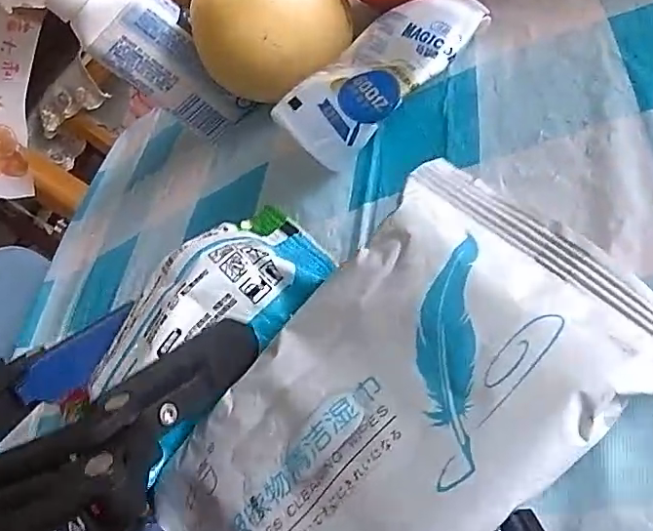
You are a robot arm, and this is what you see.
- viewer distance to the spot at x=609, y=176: 153 mm
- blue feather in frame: True
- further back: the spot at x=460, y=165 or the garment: No garment in view
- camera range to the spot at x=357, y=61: 229 mm
